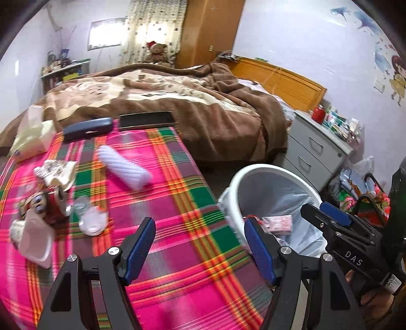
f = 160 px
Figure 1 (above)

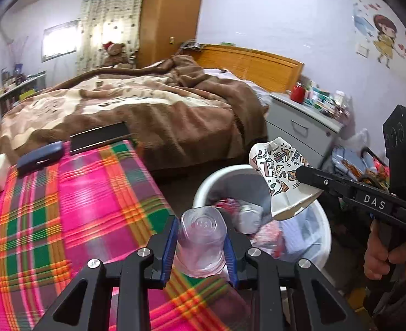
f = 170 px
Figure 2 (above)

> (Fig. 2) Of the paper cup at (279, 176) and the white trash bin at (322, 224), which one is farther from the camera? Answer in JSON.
{"value": "white trash bin"}
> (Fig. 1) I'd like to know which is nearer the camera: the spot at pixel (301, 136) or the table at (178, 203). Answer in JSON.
{"value": "table at (178, 203)"}
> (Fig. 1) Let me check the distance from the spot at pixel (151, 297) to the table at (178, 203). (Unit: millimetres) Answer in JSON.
{"value_mm": 139}
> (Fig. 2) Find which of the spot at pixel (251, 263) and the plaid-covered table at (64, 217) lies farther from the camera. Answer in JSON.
{"value": "plaid-covered table at (64, 217)"}
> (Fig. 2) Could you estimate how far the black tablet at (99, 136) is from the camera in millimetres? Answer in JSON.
{"value_mm": 343}
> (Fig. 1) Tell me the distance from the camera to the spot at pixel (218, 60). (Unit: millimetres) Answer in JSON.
{"value_mm": 1551}
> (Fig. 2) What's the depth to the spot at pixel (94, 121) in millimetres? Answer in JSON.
{"value_mm": 477}
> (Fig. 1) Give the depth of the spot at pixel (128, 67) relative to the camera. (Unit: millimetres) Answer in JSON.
{"value_mm": 1097}
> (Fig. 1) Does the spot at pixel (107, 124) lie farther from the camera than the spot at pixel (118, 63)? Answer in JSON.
{"value": false}
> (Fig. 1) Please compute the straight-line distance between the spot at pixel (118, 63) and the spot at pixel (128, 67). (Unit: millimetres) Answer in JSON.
{"value_mm": 1120}
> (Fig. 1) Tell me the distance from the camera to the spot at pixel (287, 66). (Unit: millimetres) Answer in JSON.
{"value_mm": 1039}
